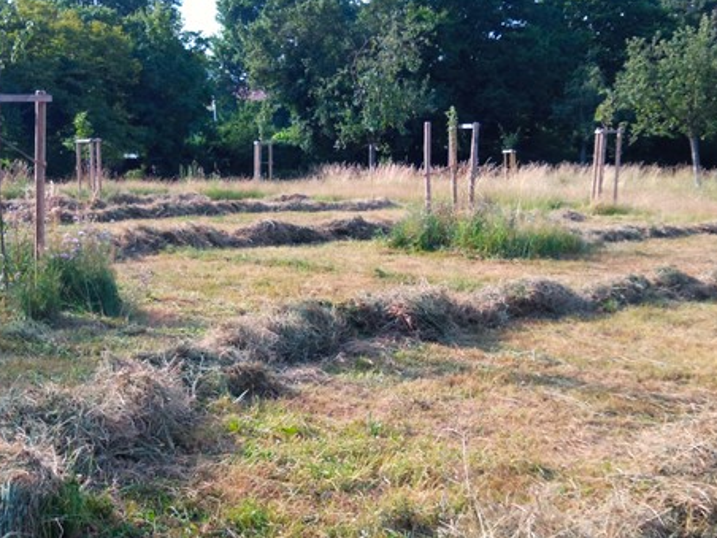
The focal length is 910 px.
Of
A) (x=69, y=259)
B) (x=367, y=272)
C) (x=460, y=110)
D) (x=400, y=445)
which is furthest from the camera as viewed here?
(x=460, y=110)

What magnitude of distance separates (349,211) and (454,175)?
4.74m

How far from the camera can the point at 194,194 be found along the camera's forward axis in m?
18.8

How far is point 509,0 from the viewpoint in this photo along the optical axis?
34.4 m

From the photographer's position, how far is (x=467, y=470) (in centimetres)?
368

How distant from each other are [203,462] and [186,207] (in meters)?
13.1

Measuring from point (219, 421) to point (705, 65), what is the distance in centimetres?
2394

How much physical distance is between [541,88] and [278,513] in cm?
3156

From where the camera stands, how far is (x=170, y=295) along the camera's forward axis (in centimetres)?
792

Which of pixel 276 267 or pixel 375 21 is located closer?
pixel 276 267

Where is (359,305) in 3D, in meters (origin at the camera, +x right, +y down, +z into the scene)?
(0.01, 0.26, 6.50)

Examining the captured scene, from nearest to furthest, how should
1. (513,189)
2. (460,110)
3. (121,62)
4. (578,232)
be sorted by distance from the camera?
(578,232), (513,189), (121,62), (460,110)

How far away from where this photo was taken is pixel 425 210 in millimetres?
12283

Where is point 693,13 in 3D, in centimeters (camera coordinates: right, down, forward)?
(1566, -1192, 4233)

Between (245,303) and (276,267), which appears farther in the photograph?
(276,267)

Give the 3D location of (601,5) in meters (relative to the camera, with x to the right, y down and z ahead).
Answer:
(10.24, -11.07, 38.18)

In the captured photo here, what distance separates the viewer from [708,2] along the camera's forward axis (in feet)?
141

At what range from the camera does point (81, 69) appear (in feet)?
84.2

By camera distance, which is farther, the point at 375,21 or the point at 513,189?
the point at 375,21

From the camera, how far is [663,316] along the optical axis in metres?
7.59

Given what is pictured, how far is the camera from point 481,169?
75.1ft

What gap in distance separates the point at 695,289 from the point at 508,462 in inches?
220

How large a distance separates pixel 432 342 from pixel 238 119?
29896mm
